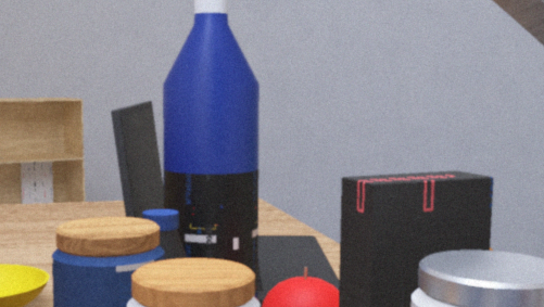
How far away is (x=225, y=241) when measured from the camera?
2.152 feet

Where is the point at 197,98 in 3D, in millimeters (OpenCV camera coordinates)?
(-64, -48, 642)

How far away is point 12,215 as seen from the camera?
1282 millimetres

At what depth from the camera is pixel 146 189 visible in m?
0.873

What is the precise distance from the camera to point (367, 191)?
1.516 ft

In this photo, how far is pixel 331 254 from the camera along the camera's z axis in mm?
1026

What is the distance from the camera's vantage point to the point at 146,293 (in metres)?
0.416

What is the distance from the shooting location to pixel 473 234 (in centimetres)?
49.4

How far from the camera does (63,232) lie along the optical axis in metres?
0.504

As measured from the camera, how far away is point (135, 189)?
2.573 ft
